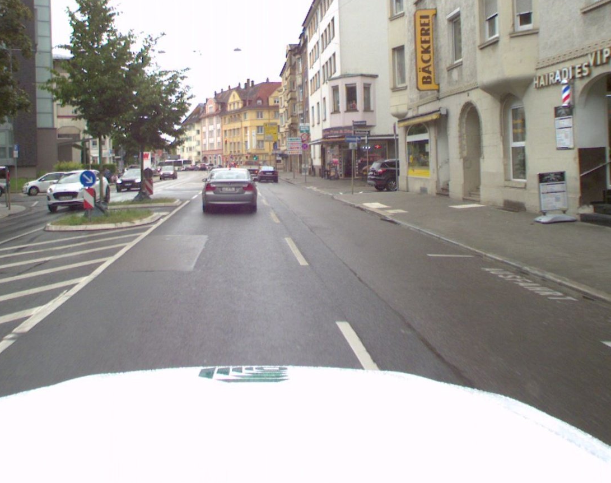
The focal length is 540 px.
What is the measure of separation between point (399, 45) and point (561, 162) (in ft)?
42.5

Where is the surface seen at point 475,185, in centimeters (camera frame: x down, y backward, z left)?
(-198, -1923, -558)

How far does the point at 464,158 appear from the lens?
1893cm

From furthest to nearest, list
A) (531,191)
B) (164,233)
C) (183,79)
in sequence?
(183,79), (531,191), (164,233)

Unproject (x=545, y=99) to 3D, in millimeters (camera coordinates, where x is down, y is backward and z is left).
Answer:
(-3489, -13809, -5743)

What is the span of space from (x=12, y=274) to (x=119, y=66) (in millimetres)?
7421

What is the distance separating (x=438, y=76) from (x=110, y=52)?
41.0 feet

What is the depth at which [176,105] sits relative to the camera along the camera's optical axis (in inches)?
733

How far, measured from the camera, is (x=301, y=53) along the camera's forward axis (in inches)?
2426

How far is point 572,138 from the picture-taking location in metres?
12.9

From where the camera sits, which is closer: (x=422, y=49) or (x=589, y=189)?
(x=589, y=189)

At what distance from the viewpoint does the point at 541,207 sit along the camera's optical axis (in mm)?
13138

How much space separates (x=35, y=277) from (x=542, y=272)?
7118 mm

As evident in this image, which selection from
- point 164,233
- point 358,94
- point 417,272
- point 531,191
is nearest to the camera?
point 417,272

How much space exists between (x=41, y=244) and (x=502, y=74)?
12.1 m

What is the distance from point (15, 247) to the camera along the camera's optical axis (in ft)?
33.9

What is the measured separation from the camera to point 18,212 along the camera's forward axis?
20222 millimetres

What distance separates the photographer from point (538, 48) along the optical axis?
13833 mm

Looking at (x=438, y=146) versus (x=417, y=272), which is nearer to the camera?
(x=417, y=272)

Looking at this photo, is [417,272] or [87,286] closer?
[87,286]

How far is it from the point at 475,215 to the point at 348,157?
111 ft

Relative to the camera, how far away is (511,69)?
14.3 metres

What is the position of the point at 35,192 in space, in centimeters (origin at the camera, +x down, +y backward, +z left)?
(-302, -3304, 1756)
